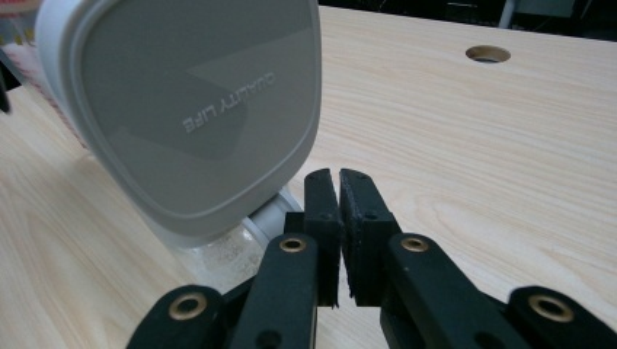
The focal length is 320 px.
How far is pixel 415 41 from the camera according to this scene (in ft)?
1.413

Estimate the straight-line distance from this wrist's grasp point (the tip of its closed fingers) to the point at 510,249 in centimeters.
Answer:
15.6

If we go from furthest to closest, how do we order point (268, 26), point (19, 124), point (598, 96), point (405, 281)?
point (19, 124)
point (598, 96)
point (268, 26)
point (405, 281)

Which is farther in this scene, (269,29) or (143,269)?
(143,269)

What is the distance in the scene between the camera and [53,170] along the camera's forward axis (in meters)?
0.312

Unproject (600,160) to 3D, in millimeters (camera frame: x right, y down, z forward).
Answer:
(228, -11, 246)

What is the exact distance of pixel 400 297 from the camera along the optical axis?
0.062 m

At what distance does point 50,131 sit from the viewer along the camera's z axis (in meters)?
0.366

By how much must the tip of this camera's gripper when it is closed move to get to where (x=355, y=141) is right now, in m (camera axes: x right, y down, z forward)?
(0.035, -0.037, 0.181)

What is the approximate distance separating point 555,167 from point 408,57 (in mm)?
221

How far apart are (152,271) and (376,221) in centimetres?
19.8

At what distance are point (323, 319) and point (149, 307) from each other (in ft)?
0.365

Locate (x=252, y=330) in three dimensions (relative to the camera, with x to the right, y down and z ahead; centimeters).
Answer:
(-0.8, 2.3, 4.5)

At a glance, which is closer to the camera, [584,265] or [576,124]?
[584,265]

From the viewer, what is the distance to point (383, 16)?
0.510 m

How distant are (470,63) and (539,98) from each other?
0.091 m

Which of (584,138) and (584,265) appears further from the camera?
(584,138)

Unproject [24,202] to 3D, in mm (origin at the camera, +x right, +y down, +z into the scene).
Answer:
(-256, 26, 283)

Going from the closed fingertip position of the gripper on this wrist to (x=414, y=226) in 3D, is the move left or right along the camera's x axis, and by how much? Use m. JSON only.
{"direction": "right", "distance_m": 0.065}

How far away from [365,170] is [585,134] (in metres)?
0.191

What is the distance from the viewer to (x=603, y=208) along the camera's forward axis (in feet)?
0.705

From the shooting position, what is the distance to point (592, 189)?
227mm

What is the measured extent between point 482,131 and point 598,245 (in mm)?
123

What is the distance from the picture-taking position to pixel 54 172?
0.310 metres

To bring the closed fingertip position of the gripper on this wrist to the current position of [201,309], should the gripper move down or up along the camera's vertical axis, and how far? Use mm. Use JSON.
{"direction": "down", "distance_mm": 17}

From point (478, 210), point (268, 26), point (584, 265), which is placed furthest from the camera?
point (478, 210)

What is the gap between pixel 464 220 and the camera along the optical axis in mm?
221
